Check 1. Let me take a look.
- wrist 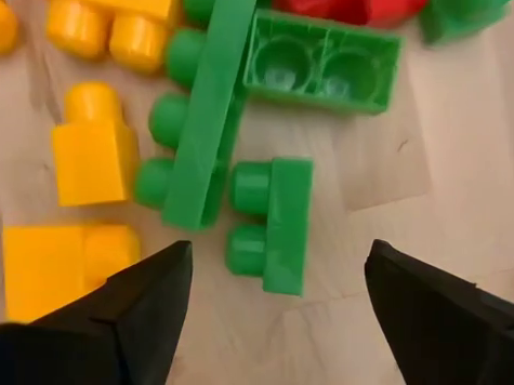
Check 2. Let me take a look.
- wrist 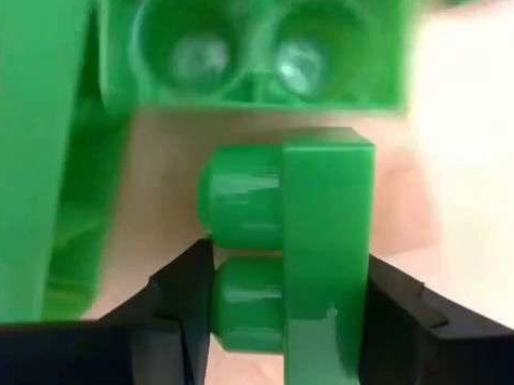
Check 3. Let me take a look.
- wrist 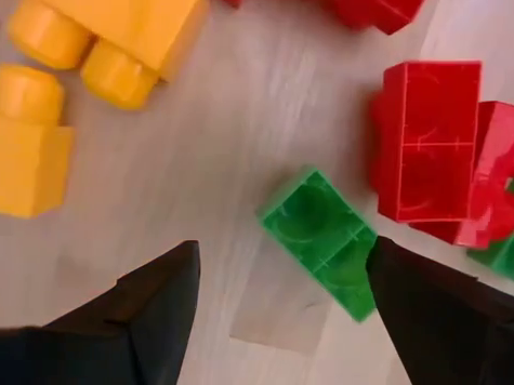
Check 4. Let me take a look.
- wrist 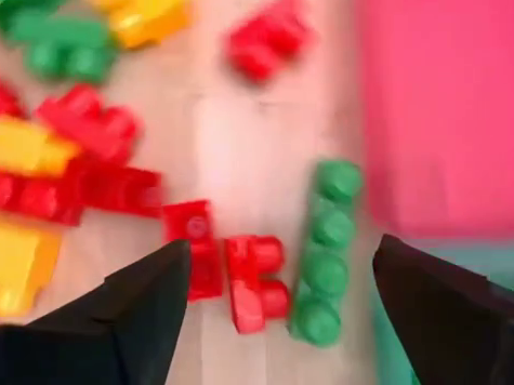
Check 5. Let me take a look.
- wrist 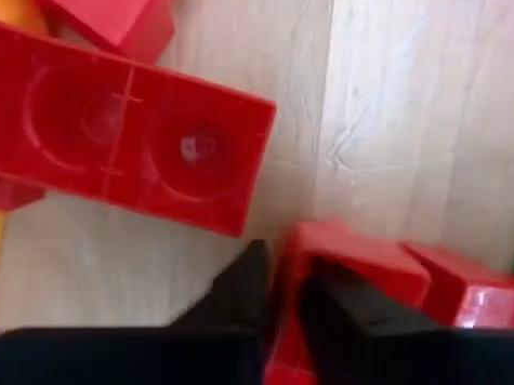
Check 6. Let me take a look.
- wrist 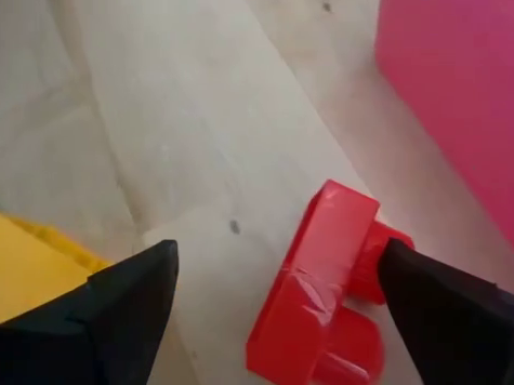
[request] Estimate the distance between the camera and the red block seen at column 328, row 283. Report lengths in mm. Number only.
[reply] 104
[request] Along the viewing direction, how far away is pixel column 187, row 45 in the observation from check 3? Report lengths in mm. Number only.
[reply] 152
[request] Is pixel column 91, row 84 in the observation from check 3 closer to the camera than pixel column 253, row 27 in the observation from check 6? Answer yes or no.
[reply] yes
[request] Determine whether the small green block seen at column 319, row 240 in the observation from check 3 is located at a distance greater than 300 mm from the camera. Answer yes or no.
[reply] no
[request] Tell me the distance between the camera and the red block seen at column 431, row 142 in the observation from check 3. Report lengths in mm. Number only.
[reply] 147
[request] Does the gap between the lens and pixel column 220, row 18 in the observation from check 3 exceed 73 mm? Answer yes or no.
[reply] yes
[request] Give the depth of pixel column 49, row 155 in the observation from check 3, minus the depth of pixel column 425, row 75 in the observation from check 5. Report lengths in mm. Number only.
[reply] 25
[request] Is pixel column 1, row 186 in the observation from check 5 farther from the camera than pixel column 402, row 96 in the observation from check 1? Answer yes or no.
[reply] no
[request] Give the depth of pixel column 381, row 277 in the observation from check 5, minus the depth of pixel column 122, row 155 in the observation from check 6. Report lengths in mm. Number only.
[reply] -77
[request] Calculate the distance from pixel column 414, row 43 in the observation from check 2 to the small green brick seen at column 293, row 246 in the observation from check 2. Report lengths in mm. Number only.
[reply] 89
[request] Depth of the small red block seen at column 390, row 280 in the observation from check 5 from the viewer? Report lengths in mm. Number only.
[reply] 80
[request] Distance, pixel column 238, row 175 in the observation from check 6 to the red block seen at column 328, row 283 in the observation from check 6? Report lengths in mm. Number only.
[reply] 64
